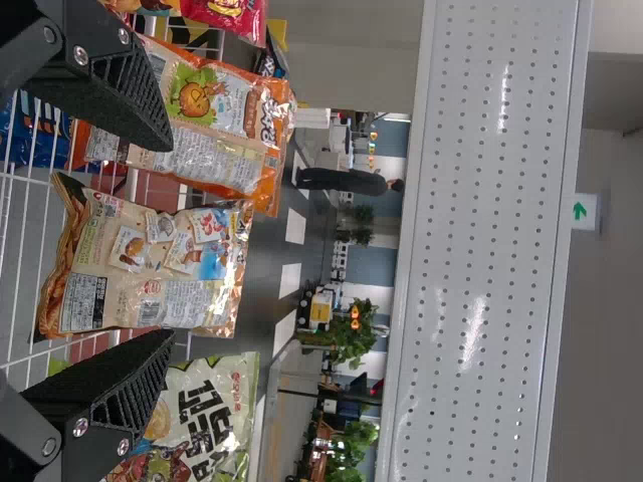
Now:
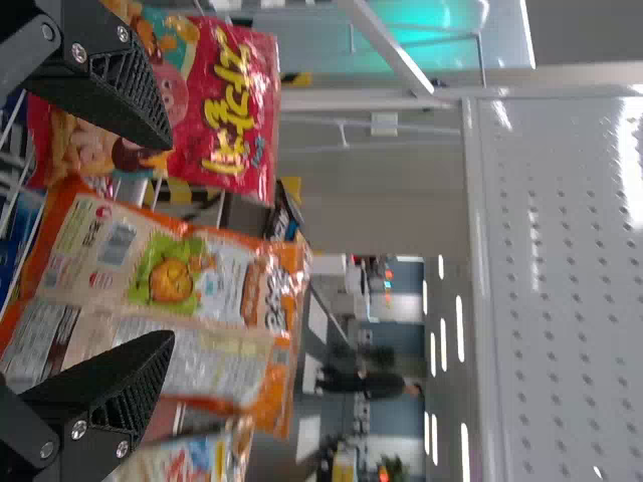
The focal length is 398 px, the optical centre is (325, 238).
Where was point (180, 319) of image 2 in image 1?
[202, 129]
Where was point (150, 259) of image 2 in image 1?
[178, 82]
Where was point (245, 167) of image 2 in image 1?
[242, 10]
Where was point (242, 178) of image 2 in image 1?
[240, 20]
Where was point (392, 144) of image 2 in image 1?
out of view
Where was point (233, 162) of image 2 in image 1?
[232, 5]
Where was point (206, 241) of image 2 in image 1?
[216, 72]
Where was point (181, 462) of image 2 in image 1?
[210, 219]
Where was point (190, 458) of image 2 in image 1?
[215, 218]
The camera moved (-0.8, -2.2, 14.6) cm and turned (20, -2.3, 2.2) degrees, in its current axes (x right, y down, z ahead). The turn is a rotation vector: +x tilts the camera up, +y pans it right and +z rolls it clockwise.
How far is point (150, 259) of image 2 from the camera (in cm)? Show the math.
Same point in image 1: (178, 82)
Lens distortion: small
Without the rotation = (178, 82) rotated by (-20, 2.3, -2.2) degrees = (202, 234)
Shift in x = 202 - 150 = 52 px
Pixels from centre = 202 - 325 = -123 px
Depth = (focal length * move right - pixels from centre * move ahead) / shift = (398 * (-0.8) - (-123) * 14.6) / 52 = (-318.4 - (-1795.8)) / 52 = 1477.4 / 52 = 28.4 cm
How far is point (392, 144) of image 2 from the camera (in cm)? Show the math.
Same point in image 1: out of view, so can't triangulate
Depth ~ 167.1 cm
